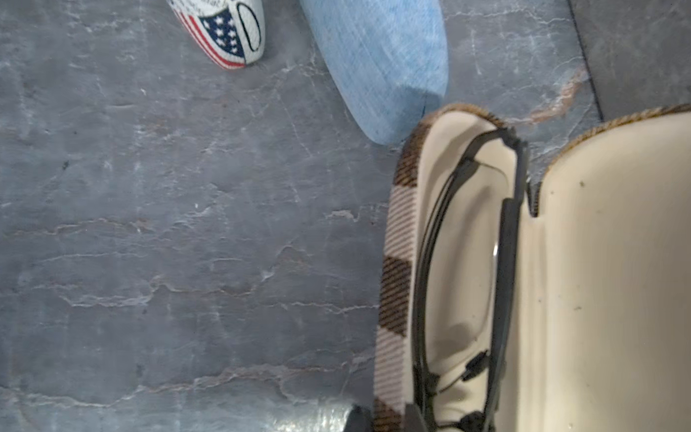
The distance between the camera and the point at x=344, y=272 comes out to 15.4 centimeters.
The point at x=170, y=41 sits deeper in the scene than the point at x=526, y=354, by 5.3 centimeters.
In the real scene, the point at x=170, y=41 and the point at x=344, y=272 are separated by 12.7 centimeters, point to point.
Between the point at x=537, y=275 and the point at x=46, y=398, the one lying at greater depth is the point at x=46, y=398.
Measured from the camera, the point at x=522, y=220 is 11.6 centimeters away.
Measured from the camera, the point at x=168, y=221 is 15.5 centimeters away.
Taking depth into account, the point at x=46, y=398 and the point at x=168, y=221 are 8.5 centimeters apart.
